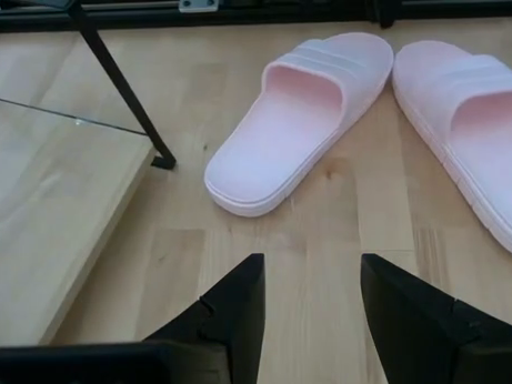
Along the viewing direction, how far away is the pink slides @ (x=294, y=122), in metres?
approximately 0.35 metres
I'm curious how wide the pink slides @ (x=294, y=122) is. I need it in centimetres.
approximately 9 centimetres
